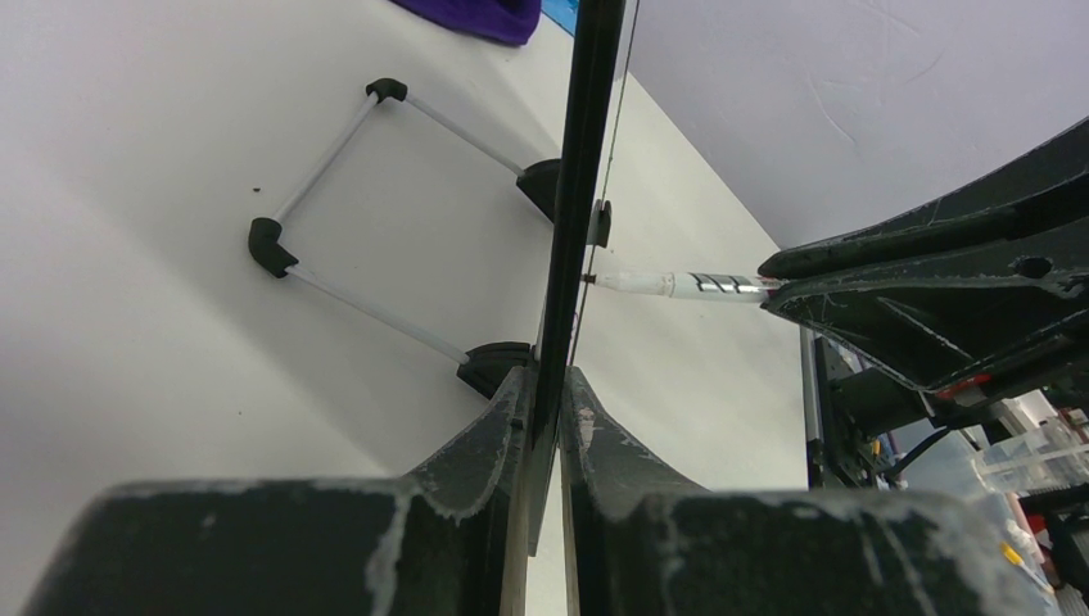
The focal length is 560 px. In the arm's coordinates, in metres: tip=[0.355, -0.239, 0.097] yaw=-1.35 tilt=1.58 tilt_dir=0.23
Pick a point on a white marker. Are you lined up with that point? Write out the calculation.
White marker: at (713, 288)
Where the gripper would land if it went straight down: (392, 489)
Offset right in the picture ~ 0.065 m
Offset up in the picture ~ 0.057 m
Picture right, in the arm's axes = (cos(yaw), sin(yaw)) = (cos(-1.35), sin(-1.35)) = (0.219, -0.976)
Picture up, in the arm's axes = (-sin(yaw), cos(yaw)) = (0.976, 0.219)
Move = offset right * picture right + offset up * picture up = 0.065 * (0.219, -0.976) + 0.057 * (0.976, 0.219) = (0.070, -0.051) m
Target = tip + move = (0.355, -0.239) + (0.070, -0.051) = (0.425, -0.290) m
Distance to move = sqrt(0.070**2 + (-0.051)**2) = 0.087 m
Lined up (within 0.02 m)? 0.087 >= 0.02, so no
